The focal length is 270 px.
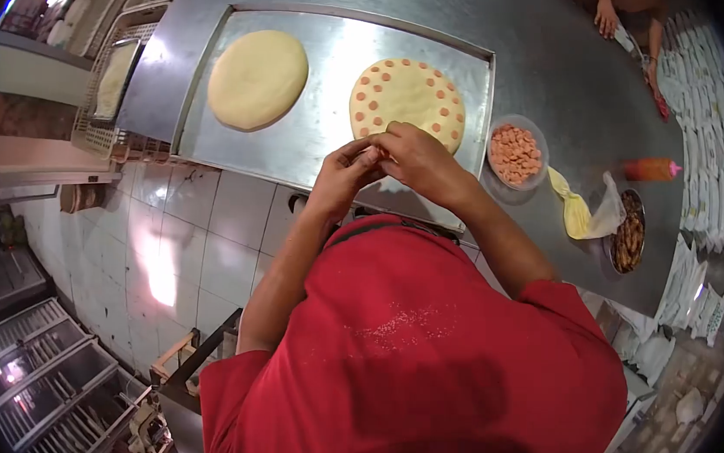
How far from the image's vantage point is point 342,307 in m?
0.266

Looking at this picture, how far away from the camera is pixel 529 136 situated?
50.2cm

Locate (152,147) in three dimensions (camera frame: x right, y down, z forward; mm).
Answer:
(-795, -302, 752)

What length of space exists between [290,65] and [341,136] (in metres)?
0.197

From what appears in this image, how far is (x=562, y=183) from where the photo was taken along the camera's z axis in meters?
0.525

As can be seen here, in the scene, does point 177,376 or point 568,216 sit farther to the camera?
point 177,376

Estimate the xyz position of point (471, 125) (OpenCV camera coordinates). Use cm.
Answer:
(24.3, -22.1, 52.7)

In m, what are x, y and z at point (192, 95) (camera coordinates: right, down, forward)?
(-0.421, -0.327, 0.507)

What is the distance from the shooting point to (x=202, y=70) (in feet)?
1.649

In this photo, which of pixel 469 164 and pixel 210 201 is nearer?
pixel 469 164

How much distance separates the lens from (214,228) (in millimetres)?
1429

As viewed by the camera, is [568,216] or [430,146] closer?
[430,146]

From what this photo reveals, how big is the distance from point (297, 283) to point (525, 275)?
338mm

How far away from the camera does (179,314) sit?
1.546 meters

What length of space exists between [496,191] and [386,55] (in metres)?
0.396

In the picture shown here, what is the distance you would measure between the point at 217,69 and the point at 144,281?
1802 mm

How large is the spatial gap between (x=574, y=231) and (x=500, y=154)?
30.0cm

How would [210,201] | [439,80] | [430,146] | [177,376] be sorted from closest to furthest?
[430,146]
[439,80]
[177,376]
[210,201]

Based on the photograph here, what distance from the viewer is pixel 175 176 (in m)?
1.405

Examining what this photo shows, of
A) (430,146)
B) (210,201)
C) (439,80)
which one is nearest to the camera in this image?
(430,146)

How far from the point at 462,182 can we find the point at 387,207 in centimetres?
22.4

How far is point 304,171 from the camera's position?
548mm

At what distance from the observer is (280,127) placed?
0.530 metres
